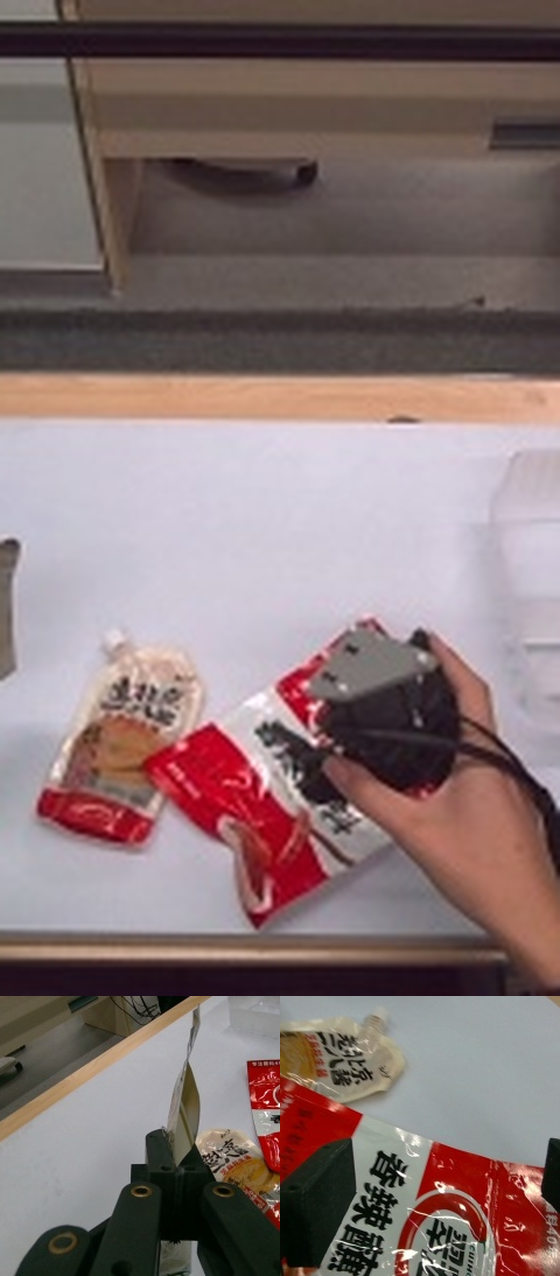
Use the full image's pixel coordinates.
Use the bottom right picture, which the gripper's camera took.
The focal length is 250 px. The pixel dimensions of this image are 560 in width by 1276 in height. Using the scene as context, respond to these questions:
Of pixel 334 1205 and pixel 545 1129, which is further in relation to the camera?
pixel 545 1129

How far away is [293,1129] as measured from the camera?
161mm

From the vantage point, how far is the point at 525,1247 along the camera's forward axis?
0.163 metres

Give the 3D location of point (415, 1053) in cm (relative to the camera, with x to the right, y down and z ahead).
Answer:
(-0.4, -8.1, 24.9)

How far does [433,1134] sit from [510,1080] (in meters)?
0.113

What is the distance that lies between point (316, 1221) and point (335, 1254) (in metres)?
0.091

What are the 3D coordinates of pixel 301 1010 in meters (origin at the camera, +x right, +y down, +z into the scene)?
(-0.113, -0.120, 0.244)

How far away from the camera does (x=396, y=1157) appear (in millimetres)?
187

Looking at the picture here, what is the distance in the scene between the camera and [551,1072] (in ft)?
0.924

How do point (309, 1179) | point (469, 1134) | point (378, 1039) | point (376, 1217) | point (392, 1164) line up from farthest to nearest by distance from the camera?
1. point (378, 1039)
2. point (469, 1134)
3. point (392, 1164)
4. point (376, 1217)
5. point (309, 1179)

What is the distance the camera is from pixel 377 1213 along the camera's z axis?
0.536 ft

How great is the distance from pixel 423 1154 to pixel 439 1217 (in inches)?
1.90

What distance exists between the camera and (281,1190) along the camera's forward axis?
0.202 feet

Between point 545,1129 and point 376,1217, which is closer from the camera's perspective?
point 376,1217

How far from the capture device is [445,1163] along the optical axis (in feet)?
0.634

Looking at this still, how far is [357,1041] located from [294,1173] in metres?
0.190

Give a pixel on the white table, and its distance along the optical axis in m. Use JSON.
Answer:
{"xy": [507, 1071], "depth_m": 0.265}

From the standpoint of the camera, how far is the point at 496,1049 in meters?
0.281
